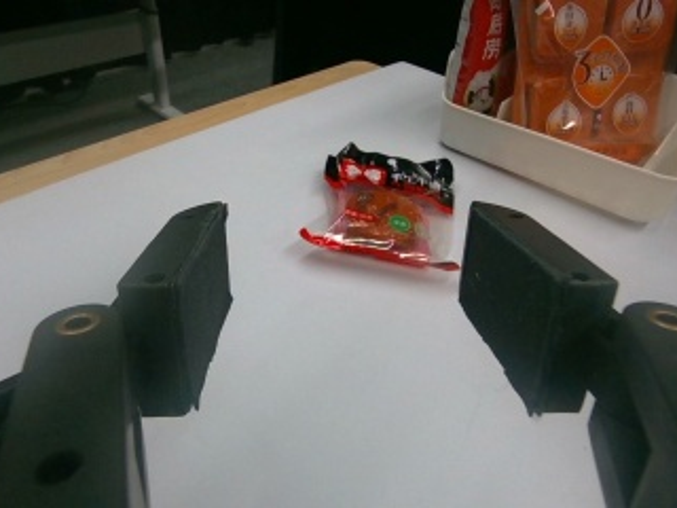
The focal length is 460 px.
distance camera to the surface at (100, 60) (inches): 63.9
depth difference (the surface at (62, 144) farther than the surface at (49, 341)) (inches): 61.4
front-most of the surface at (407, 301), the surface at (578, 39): surface at (407, 301)
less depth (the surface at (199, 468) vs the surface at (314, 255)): surface at (199, 468)
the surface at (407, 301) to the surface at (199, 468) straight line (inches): 6.6
